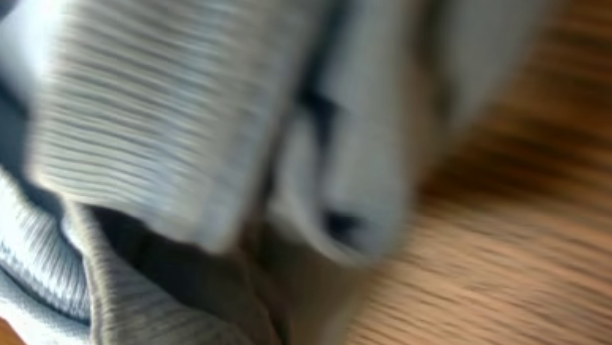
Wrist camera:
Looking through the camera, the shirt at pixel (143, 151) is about 0.07 metres away.
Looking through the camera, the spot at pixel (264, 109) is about 0.07 metres away.
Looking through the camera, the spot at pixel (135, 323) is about 0.08 metres away.
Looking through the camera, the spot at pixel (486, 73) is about 0.09 metres away.
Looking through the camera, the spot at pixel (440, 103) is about 0.09 metres away.
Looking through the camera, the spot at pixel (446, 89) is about 0.09 metres away.
